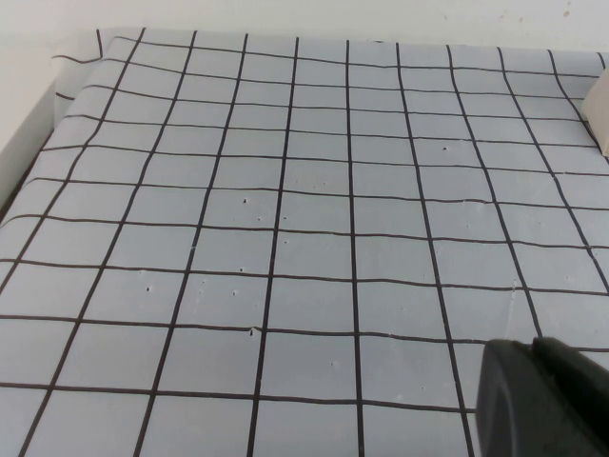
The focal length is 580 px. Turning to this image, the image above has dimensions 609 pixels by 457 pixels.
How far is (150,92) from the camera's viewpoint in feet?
1.91

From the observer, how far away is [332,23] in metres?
0.70

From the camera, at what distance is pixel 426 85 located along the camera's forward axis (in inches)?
25.34

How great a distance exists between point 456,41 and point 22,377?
0.61 metres

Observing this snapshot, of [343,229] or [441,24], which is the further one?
[441,24]

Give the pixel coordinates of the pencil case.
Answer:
(601, 114)

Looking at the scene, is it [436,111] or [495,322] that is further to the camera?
[436,111]

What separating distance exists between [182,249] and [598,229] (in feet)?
1.11

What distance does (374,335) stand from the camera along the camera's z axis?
37.8 centimetres

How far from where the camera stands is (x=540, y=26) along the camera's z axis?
0.71m

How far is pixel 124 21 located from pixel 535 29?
19.50 inches

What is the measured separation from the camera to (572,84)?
26.65 inches

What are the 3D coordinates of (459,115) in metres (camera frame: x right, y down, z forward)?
(0.163, -0.130, 0.600)

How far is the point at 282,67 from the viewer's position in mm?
647

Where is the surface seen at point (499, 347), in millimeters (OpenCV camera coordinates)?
(36, 20, 106)

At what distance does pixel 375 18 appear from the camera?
0.70m

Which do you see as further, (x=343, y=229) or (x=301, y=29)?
(x=301, y=29)

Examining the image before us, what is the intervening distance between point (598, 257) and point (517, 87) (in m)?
0.28
